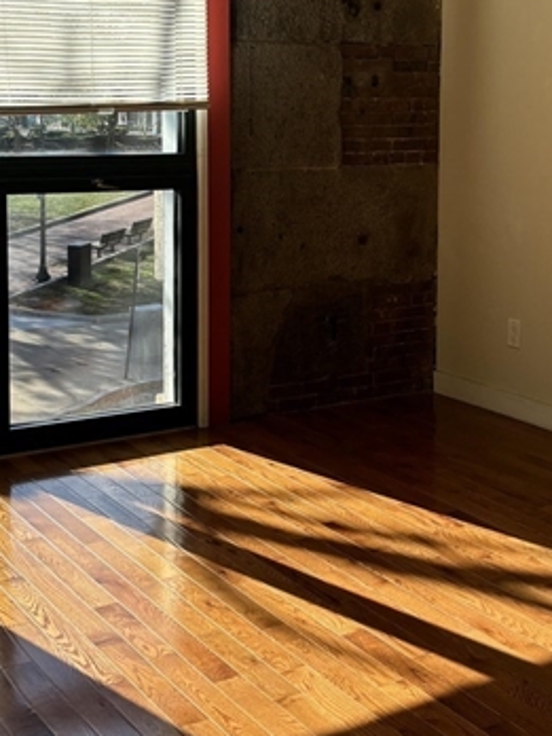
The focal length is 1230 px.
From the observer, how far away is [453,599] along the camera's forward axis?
3.53 meters

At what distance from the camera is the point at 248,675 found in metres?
3.10

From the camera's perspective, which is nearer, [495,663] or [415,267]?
[495,663]

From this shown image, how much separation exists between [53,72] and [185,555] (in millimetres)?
1929

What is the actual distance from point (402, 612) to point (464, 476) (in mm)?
1240

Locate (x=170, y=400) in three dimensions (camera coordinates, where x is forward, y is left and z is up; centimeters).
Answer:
(521, 44, -13)

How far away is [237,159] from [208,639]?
239 cm

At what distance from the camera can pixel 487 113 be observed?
17.5 feet

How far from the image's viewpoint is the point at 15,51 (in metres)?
4.51

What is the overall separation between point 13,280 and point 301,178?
1322 mm

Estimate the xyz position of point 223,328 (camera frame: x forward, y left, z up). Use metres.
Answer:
(5.18, 0.22, 0.17)

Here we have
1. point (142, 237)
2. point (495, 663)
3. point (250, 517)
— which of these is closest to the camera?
point (495, 663)

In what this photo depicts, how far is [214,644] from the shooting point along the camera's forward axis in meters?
3.27

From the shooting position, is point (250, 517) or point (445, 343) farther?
point (445, 343)

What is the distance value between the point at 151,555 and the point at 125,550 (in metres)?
0.09

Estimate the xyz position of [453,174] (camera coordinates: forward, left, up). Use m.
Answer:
(5.58, -0.82, 0.89)

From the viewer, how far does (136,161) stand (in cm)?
489

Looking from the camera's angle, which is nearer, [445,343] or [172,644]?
[172,644]

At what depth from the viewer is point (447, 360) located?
5.80 metres

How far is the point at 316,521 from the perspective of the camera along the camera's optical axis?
13.6ft

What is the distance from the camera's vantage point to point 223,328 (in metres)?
5.18

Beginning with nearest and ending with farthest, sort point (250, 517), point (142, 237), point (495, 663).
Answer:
point (495, 663), point (250, 517), point (142, 237)

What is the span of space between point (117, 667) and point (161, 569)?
61 cm
